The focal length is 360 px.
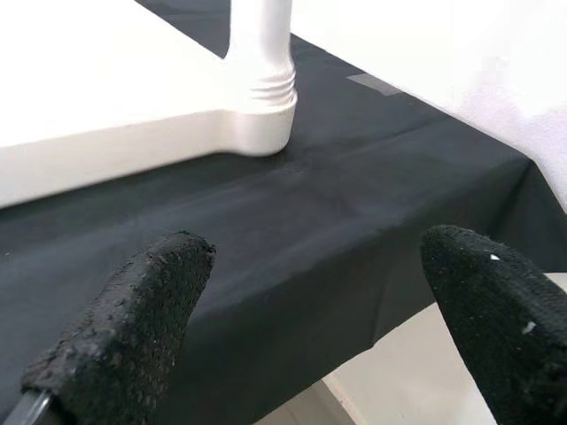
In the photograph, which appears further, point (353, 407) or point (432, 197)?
point (353, 407)

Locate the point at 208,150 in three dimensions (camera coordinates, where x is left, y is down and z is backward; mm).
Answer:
(63, -49, -290)

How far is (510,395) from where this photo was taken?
67 mm

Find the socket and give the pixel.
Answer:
(261, 116)

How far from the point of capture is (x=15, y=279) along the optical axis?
19.0 centimetres

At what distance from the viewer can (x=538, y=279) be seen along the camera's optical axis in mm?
68

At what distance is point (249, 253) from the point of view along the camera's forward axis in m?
0.217

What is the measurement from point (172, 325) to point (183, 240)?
21 mm

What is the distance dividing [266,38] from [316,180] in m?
0.108

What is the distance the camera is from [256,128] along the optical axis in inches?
11.10

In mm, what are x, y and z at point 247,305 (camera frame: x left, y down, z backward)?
(22, 53, -200)

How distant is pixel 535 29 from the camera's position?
308 mm

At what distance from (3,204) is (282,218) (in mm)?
177

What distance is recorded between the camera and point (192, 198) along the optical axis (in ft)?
0.817

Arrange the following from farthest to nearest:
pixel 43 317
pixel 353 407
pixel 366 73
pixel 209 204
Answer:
pixel 353 407
pixel 366 73
pixel 209 204
pixel 43 317

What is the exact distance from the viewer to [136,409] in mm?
64

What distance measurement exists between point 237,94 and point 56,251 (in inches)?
6.44

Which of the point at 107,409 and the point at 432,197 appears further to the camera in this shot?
the point at 432,197
